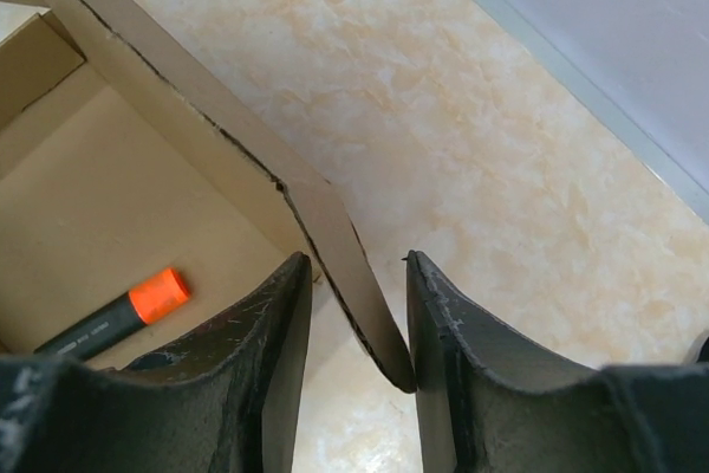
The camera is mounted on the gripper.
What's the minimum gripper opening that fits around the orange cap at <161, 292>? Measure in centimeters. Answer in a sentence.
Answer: Side to side, the width of the orange cap at <161, 292> is about 3.5 centimeters.
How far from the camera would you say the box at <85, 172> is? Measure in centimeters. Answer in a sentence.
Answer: From the lens, the box at <85, 172> is about 37.8 centimeters away.
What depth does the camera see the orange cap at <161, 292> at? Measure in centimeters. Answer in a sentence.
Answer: The distance from the camera to the orange cap at <161, 292> is 34.5 centimeters.
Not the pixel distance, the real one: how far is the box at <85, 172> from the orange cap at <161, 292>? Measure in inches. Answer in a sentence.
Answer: A string stretched from the box at <85, 172> to the orange cap at <161, 292> would measure 4.5 inches.
